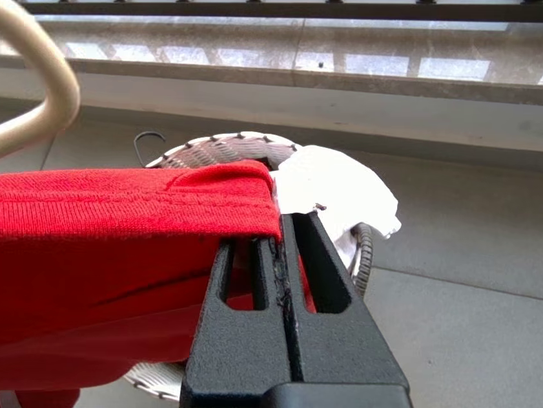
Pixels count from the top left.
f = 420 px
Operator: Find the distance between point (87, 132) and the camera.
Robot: The depth is 107.7cm.
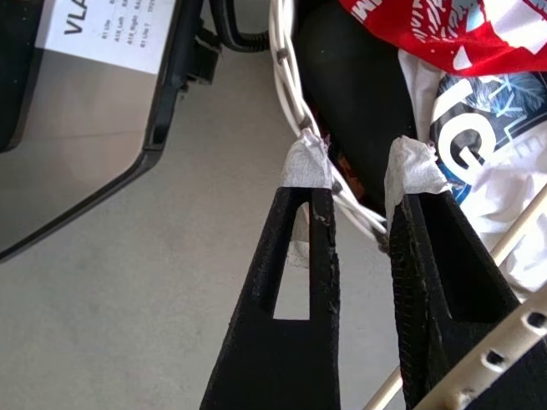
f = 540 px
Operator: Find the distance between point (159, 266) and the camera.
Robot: The depth is 70.0cm.
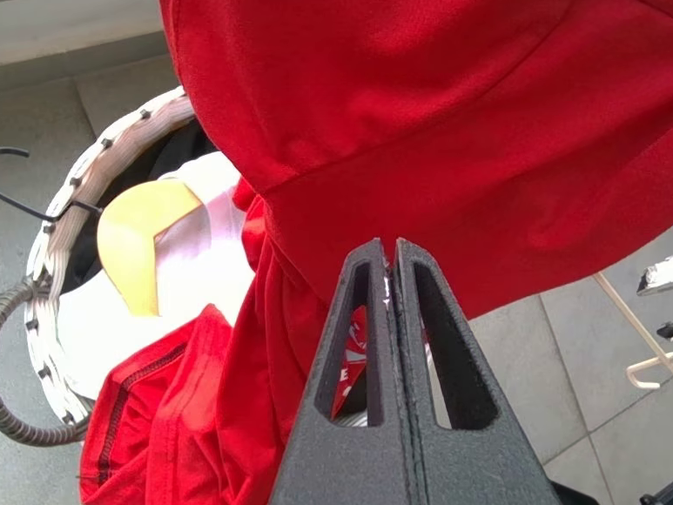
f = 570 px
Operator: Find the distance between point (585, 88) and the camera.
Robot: The depth is 20.8cm.
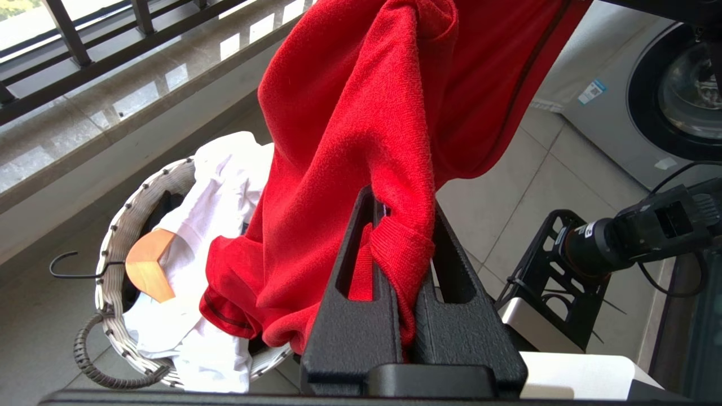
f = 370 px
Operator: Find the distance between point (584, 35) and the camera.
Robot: The depth is 71.9cm.
